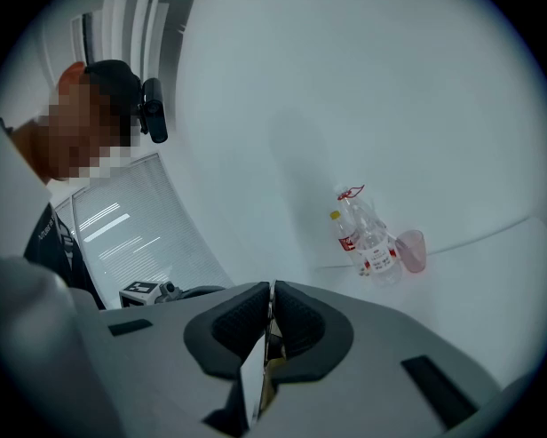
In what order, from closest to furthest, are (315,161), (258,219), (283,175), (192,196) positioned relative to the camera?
(315,161), (283,175), (258,219), (192,196)

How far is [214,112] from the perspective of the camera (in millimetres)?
550

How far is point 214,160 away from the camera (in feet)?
2.286

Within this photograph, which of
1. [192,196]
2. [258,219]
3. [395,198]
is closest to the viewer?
[395,198]

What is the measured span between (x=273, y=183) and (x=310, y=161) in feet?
0.596

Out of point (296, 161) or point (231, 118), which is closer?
point (296, 161)

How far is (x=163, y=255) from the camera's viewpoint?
38.28 inches

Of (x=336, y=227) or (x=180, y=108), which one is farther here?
(x=180, y=108)

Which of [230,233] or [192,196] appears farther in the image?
[192,196]

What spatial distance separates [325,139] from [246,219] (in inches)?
21.89

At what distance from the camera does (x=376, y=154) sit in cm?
25.2

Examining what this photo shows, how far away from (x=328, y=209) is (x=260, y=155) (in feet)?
1.074

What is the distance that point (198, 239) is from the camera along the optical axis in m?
1.156

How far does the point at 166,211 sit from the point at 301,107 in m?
1.365

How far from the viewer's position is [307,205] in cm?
47.1

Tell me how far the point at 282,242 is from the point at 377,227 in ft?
1.406

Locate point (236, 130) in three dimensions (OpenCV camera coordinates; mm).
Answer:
(-163, -393, 514)

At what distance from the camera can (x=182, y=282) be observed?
982 millimetres

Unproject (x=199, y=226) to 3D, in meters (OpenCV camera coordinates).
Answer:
(-0.714, 0.079, 1.191)

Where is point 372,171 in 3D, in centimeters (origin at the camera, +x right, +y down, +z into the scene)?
(24.7, -11.7, 27.8)

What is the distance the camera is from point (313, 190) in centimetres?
42.6

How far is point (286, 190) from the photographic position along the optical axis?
19.68 inches

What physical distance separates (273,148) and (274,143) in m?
0.019
